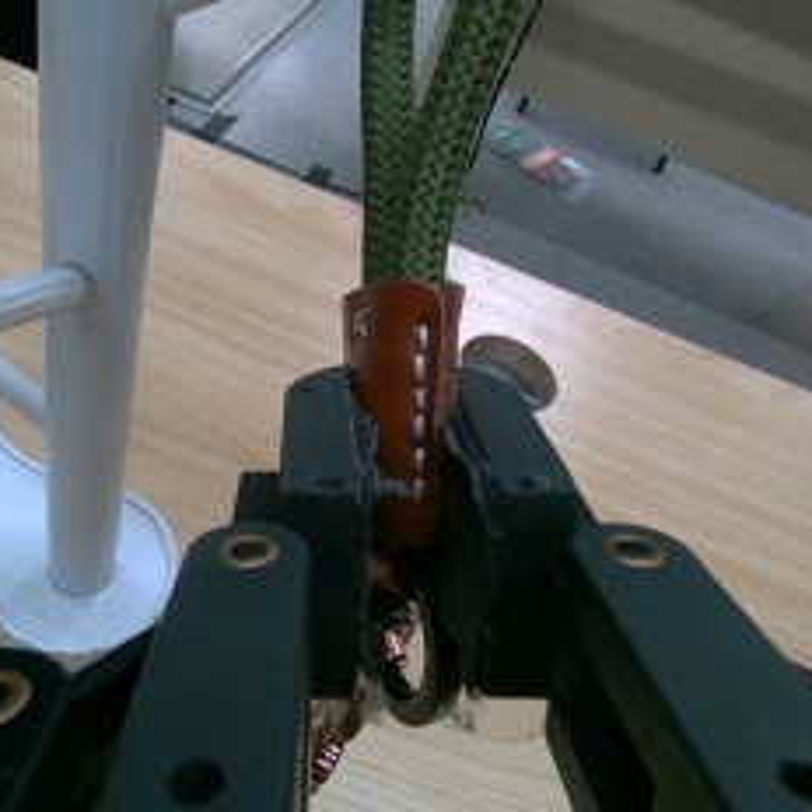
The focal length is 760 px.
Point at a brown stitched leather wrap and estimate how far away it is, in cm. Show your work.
Pixel: (400, 313)
Edge pixels: (404, 281), (404, 547)
Span in pixels = 547 - 281 = 266 px
True span ≈ 3.1 cm
Distance from the camera = focal length · true span / span in pixels = 760 · 3.1 / 266 = 8.9 cm
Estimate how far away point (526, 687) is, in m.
0.079
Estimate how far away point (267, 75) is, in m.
1.879
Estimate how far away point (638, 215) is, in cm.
189.1
